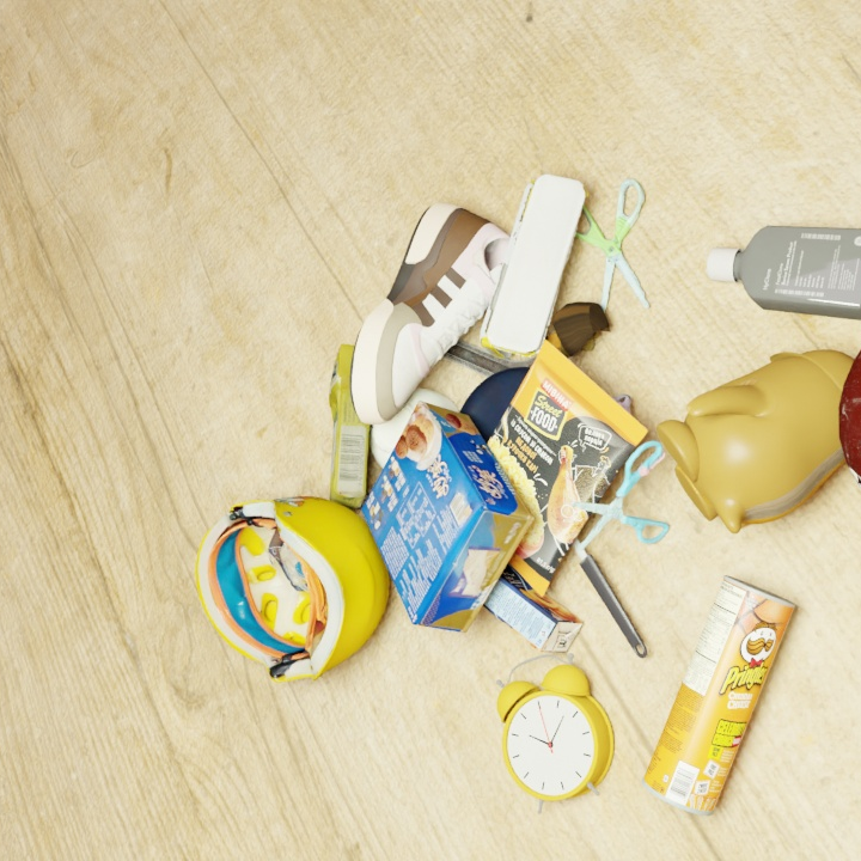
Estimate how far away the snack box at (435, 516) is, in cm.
116.8
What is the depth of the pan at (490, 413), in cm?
118.3
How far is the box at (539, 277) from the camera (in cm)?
124.7
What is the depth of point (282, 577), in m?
1.183
